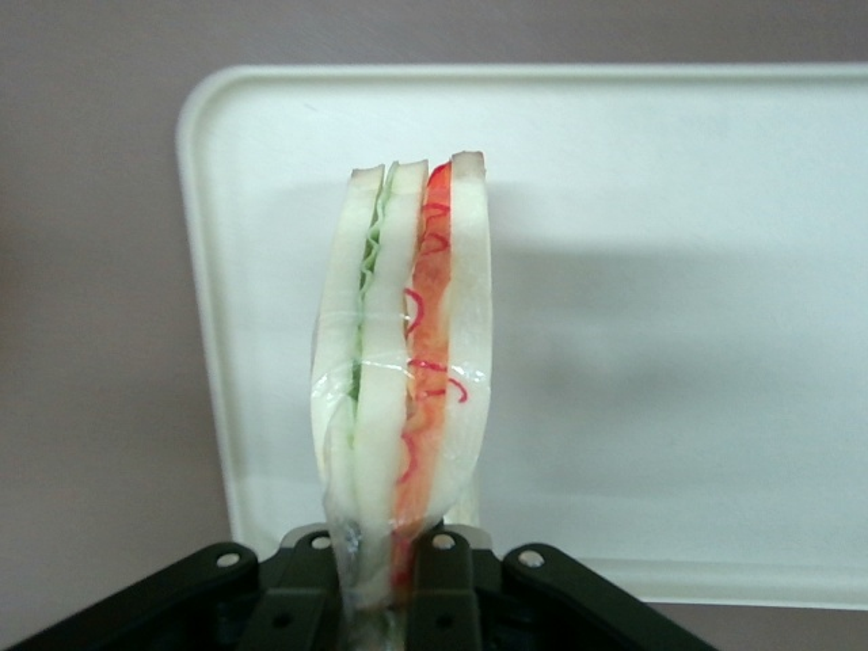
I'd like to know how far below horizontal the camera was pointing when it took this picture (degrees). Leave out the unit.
72
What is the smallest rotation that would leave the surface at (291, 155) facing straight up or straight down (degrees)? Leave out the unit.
0
